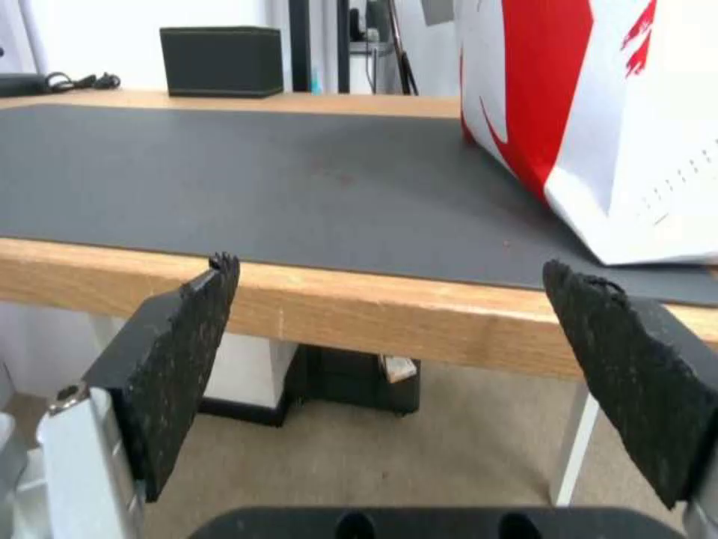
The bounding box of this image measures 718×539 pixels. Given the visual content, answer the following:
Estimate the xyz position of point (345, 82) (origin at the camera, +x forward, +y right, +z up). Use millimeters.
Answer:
(1477, -60, 573)

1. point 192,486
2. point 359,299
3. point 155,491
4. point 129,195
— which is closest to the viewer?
point 155,491

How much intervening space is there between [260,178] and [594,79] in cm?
24.8

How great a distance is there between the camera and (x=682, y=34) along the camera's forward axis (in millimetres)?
169

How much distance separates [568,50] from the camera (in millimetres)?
190

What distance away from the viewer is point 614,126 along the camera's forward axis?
182 mm

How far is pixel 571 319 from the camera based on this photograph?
10.9 cm

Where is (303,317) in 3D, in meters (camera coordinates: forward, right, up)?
(0.190, -0.030, -0.018)

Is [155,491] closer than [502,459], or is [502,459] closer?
[155,491]

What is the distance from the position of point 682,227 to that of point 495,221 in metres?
0.095

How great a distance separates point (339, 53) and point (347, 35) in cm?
6.2

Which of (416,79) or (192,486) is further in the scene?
(416,79)

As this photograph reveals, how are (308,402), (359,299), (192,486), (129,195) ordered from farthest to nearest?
1. (308,402)
2. (192,486)
3. (129,195)
4. (359,299)

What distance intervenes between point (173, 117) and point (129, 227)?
370 millimetres

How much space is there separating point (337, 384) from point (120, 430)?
1.191 meters

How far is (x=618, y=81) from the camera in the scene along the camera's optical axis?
0.177 meters

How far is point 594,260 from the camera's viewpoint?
0.199m

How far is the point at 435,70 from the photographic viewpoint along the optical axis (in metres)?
2.752

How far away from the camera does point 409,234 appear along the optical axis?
0.228 metres

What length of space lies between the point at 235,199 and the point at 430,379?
115.6 centimetres

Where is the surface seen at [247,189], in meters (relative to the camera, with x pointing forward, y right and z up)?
(0.299, -0.092, 0.050)

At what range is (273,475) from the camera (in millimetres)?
1041
